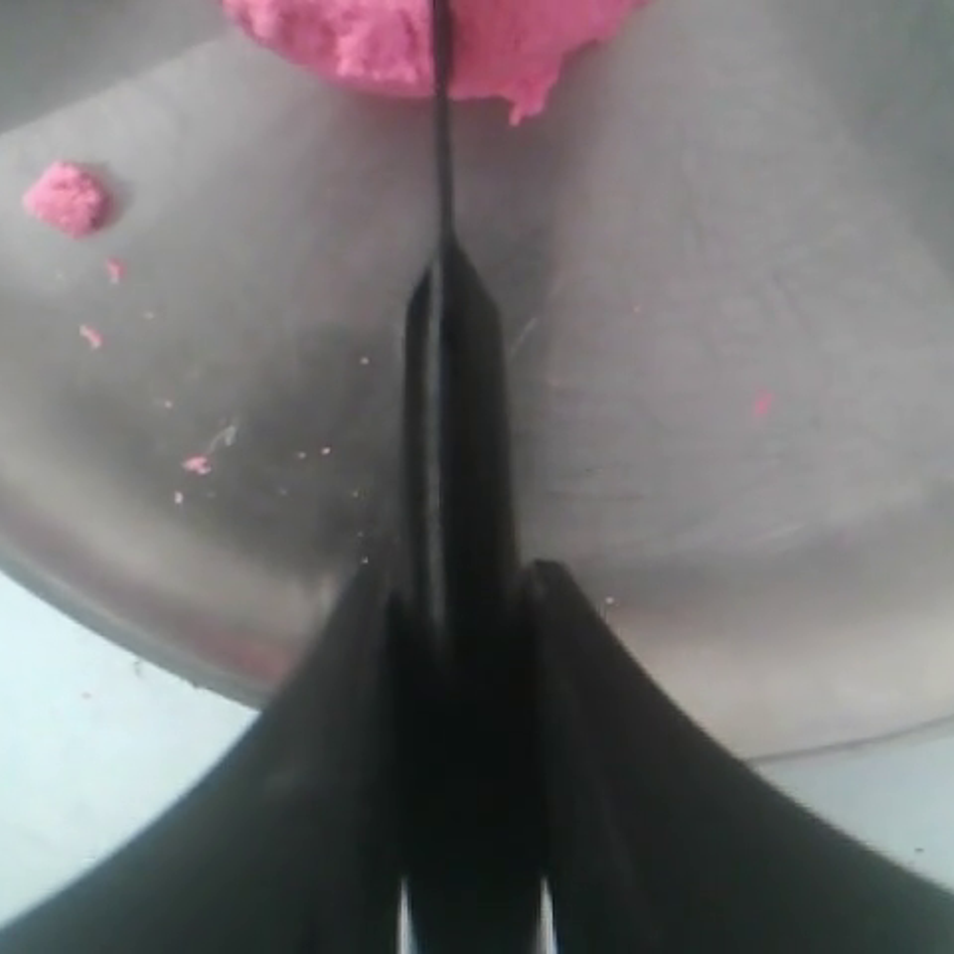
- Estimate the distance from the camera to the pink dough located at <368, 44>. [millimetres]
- 112 mm
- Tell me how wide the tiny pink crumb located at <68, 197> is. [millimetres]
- 11 mm
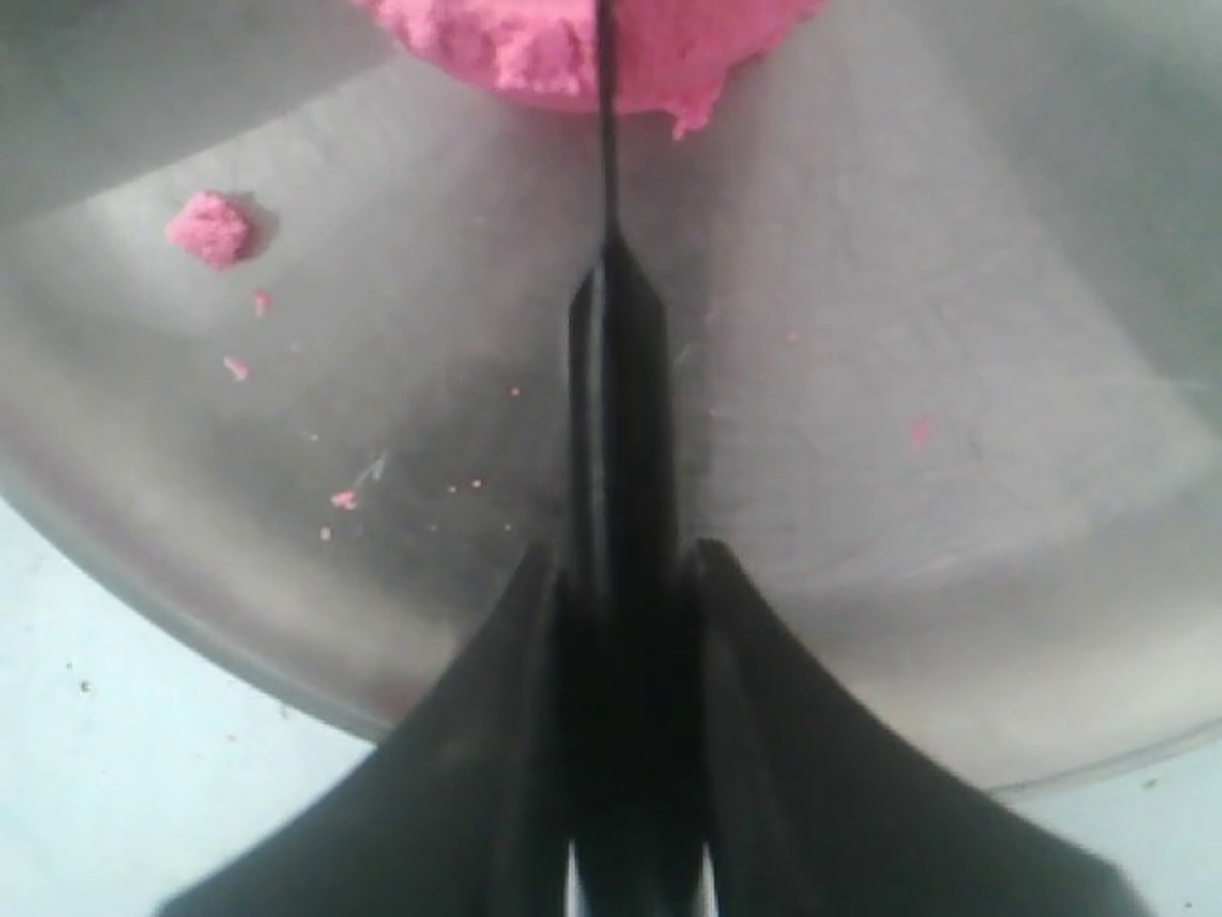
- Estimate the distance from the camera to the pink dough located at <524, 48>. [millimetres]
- 101 mm
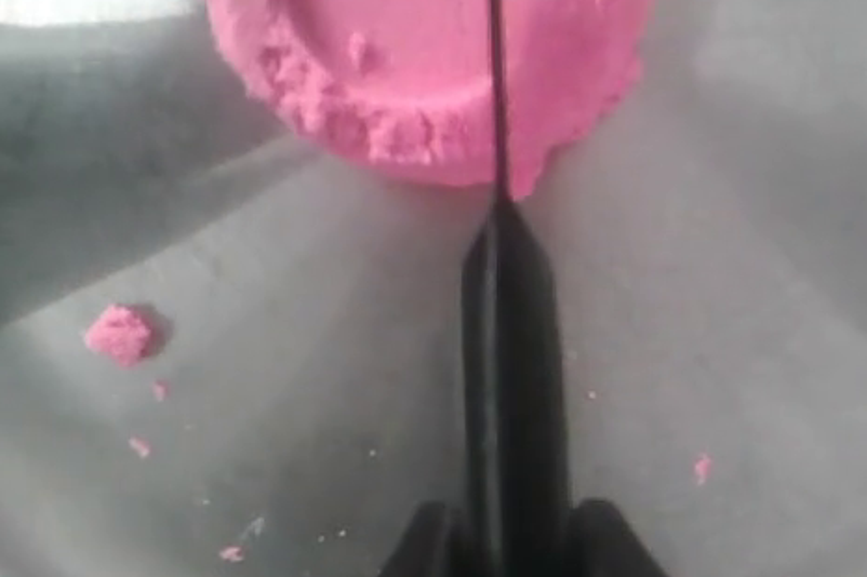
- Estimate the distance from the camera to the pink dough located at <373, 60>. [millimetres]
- 136 mm
